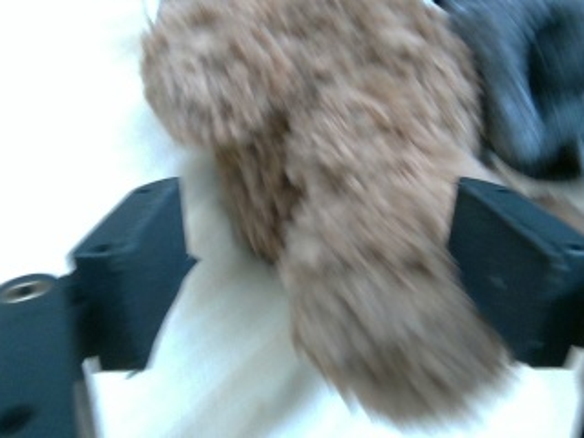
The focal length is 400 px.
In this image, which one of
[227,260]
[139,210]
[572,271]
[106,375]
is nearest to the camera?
[572,271]

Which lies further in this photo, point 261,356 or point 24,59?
point 24,59

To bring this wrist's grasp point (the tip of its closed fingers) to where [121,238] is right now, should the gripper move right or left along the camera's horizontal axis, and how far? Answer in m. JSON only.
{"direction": "left", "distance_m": 0.039}

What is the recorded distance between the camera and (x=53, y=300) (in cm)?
6.8

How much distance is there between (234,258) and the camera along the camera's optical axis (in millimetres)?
209

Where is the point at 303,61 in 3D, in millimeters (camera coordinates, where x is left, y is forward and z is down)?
(-4, 136, -54)

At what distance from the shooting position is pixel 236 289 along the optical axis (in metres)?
0.199

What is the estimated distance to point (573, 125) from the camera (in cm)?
18.9

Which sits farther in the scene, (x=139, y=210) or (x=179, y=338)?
(x=179, y=338)

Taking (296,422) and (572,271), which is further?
(296,422)

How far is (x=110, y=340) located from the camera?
7.8cm

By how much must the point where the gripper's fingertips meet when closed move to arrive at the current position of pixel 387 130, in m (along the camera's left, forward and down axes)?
(-0.023, 0.010, -0.022)

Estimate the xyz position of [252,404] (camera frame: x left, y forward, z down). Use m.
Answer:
(0.017, 0.168, 0.079)

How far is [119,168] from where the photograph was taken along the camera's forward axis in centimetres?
22.2

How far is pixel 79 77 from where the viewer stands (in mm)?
256

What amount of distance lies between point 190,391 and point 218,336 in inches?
1.05

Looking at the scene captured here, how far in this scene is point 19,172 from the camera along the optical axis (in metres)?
0.203

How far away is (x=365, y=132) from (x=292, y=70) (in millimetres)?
40

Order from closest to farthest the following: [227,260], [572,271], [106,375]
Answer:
1. [572,271]
2. [106,375]
3. [227,260]

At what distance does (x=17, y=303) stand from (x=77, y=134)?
190 mm

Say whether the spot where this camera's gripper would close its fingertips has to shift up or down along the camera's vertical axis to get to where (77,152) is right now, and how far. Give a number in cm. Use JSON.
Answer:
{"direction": "up", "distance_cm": 3.3}

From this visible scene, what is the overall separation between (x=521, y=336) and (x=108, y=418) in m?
0.146

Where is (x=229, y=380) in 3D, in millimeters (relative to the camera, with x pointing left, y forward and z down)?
(27, 171, 70)

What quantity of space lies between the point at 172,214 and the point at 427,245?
65mm

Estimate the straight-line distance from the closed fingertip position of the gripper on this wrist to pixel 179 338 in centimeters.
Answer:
10.6

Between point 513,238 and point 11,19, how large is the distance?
0.337m

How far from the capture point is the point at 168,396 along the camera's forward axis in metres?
0.160
